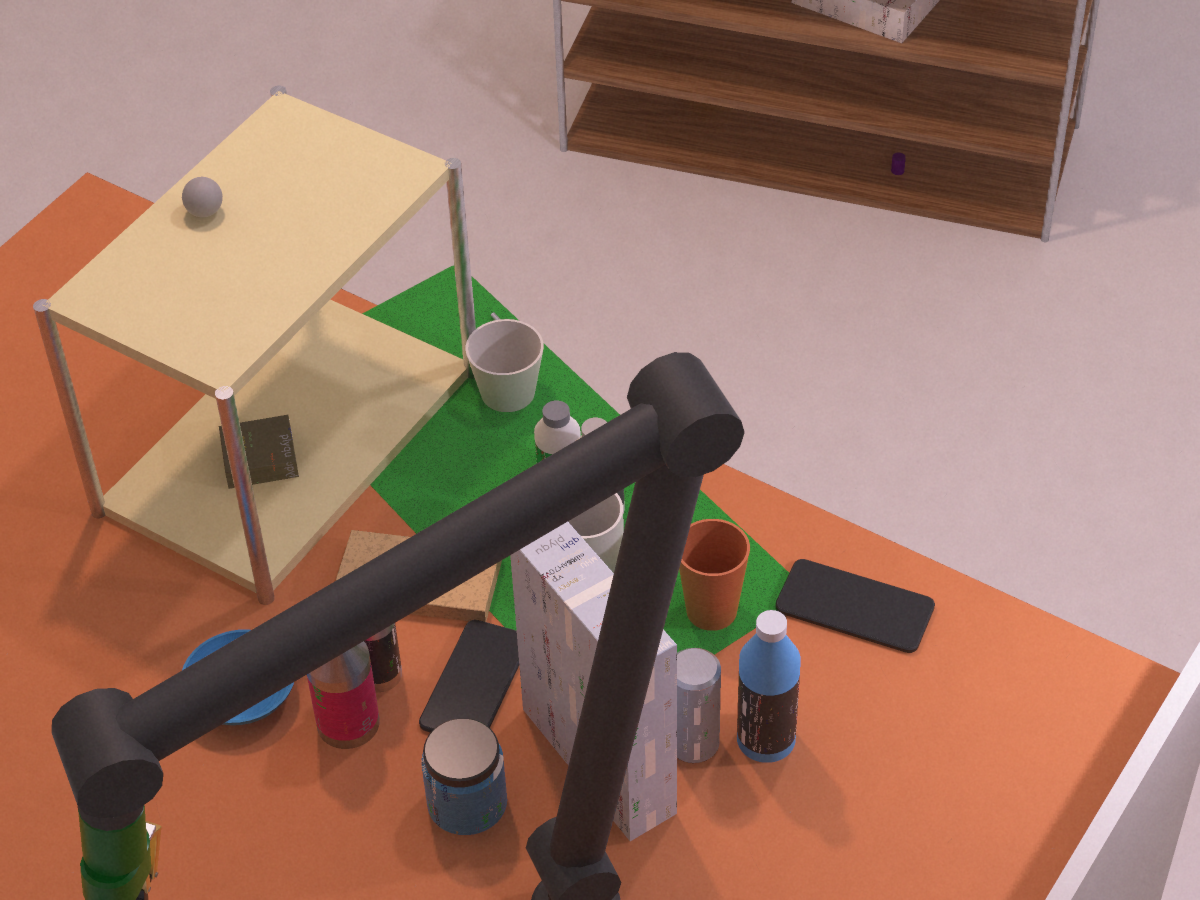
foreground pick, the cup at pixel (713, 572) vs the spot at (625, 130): the cup at pixel (713, 572)
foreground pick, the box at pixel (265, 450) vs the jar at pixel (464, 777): the jar
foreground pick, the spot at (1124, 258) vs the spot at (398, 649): the spot at (398, 649)
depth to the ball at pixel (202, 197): 2.52 m
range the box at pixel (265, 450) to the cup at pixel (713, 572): 0.53 m
